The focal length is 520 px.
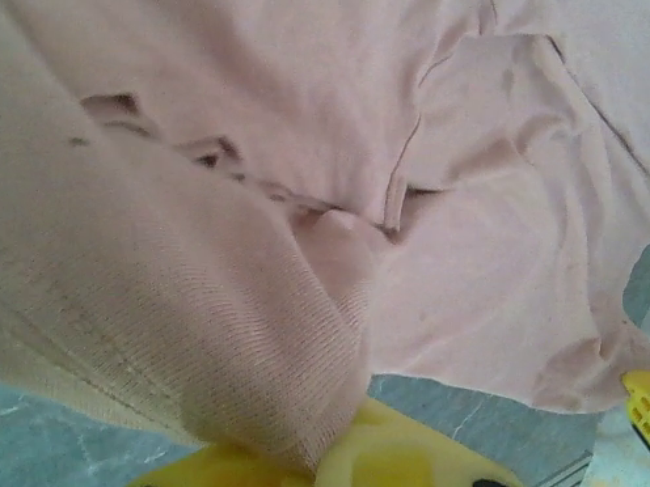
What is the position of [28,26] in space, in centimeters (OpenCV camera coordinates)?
(-8.3, -6.0, 13.9)

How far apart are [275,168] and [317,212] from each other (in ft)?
0.106

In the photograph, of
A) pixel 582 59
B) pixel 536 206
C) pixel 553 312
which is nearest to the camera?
pixel 582 59

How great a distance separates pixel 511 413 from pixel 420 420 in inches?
5.65

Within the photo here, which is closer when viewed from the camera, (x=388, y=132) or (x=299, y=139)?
(x=299, y=139)

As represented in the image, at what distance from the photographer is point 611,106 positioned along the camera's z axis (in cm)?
36.3

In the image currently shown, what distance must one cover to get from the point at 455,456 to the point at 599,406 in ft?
1.542

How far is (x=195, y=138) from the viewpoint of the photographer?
0.182 meters

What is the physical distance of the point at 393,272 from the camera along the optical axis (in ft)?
0.935

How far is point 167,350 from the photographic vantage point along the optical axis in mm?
86

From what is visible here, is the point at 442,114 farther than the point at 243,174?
Yes

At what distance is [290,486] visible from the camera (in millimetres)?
70

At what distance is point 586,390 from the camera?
46.4 centimetres

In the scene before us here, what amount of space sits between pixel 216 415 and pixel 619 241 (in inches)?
18.86

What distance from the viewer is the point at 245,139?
0.196m

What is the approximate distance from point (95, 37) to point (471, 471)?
0.152 m

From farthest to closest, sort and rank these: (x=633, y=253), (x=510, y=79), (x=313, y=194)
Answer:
(x=633, y=253), (x=510, y=79), (x=313, y=194)

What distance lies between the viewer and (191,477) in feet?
0.230

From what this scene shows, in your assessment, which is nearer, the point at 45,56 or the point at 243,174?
the point at 45,56

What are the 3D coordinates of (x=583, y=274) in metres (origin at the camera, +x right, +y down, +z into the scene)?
(0.221, 0.026, 0.445)

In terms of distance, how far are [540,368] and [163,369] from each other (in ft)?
1.445

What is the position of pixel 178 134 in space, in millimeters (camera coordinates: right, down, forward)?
(-51, -38, 178)

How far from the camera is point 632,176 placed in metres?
0.432
